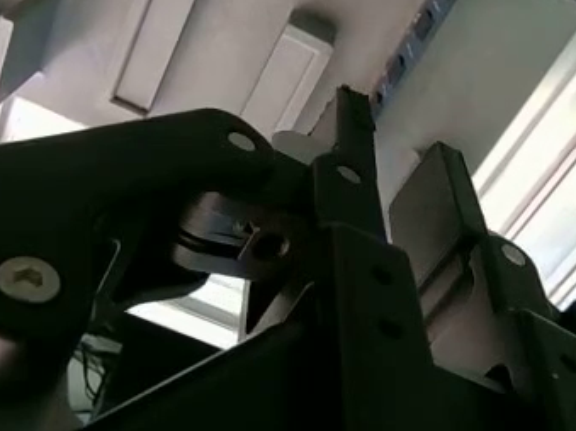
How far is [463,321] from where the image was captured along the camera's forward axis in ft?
0.388

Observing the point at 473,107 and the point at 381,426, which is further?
the point at 473,107

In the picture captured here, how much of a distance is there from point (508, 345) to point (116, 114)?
189 millimetres

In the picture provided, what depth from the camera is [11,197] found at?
3.31 inches

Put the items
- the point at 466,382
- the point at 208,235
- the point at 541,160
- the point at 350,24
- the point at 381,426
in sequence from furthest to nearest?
the point at 541,160 > the point at 350,24 > the point at 208,235 > the point at 466,382 > the point at 381,426

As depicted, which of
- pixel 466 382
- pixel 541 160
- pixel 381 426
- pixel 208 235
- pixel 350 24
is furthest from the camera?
pixel 541 160

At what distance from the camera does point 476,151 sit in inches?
9.87

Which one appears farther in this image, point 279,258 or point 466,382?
point 279,258

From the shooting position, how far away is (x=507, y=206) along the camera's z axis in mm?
268

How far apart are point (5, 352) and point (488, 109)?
205 mm

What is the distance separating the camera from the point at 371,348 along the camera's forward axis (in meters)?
0.080

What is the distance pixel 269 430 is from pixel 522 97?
19.7 centimetres

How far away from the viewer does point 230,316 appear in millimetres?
312

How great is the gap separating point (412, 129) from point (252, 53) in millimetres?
64

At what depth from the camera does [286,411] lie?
76mm

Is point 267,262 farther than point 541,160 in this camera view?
No

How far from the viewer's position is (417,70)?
23.4cm

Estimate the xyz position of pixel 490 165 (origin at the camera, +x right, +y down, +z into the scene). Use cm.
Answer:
(8.0, -2.0, 25.9)

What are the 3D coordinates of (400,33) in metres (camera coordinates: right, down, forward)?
(0.039, -0.063, 0.227)

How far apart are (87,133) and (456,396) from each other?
6.4 cm

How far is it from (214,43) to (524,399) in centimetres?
17.7

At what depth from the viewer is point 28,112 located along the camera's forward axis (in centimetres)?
26.3

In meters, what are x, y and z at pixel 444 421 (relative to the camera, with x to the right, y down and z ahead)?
(0.018, 0.023, 0.074)
